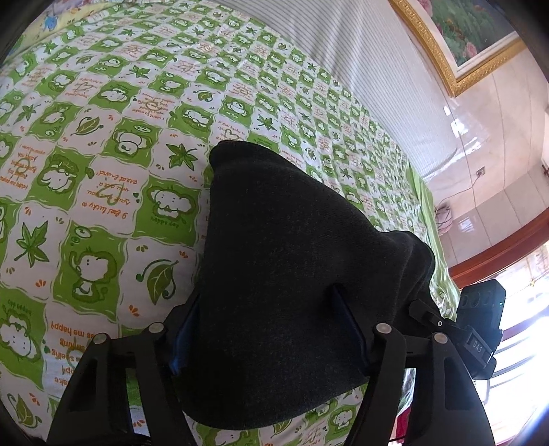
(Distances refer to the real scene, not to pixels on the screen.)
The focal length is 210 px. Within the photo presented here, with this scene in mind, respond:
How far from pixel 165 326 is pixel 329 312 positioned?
0.079m

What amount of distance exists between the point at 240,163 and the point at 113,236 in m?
0.082

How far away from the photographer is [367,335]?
7.0 centimetres

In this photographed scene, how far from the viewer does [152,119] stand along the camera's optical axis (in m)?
0.138

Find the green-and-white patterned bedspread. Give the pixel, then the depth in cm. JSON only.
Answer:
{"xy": [103, 144], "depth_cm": 10.4}

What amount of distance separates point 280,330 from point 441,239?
2170mm

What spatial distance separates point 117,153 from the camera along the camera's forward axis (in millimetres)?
111

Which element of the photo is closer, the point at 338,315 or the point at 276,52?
the point at 338,315

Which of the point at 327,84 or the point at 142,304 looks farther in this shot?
the point at 327,84

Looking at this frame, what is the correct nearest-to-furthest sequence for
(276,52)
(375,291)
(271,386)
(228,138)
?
(271,386) → (375,291) → (228,138) → (276,52)

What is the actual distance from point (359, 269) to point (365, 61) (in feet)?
1.900

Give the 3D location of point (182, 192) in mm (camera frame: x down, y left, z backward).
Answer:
(-26, 61, -135)

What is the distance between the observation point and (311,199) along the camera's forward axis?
10.9cm

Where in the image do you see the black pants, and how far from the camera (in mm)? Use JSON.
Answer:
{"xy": [285, 268], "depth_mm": 95}

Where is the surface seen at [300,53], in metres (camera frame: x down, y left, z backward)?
(-0.400, -0.068, -0.353)

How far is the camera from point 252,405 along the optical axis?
0.072 m

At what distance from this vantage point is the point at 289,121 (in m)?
0.279

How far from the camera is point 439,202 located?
124.0 cm

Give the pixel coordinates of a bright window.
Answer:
(525, 309)

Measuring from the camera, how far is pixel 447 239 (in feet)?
4.864
